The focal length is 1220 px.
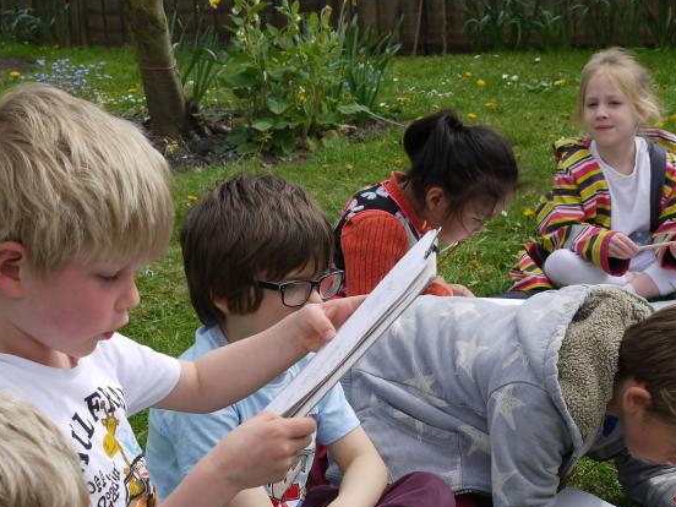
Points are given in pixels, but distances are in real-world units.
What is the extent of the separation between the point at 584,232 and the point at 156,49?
266cm

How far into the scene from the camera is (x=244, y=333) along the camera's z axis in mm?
2695

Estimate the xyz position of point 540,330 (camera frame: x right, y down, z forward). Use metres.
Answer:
(0.46, 0.17, 2.76)

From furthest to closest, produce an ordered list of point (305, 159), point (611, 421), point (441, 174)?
point (305, 159) → point (441, 174) → point (611, 421)

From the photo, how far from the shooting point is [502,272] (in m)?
5.00

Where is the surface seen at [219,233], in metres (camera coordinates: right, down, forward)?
(-0.26, -0.04, 2.64)

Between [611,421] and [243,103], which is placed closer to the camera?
[611,421]

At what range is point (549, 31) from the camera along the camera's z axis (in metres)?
9.18

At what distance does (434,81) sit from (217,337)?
563cm

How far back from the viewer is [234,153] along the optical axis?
6.40 metres

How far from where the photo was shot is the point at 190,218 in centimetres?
277

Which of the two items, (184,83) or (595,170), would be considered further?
(184,83)

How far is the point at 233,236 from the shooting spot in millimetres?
2621

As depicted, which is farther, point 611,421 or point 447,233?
point 447,233

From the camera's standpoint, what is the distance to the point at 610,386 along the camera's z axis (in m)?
2.71

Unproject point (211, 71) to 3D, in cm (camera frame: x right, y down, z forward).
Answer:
(-71, -102, 690)

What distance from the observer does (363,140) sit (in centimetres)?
665

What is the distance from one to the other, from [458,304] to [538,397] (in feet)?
1.67

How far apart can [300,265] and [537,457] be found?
0.68 m

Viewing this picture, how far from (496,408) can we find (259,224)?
68 cm

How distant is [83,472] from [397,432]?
4.38 ft

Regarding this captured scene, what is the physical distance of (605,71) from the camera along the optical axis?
4.79m

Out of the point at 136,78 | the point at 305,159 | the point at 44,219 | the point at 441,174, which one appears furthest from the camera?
the point at 136,78
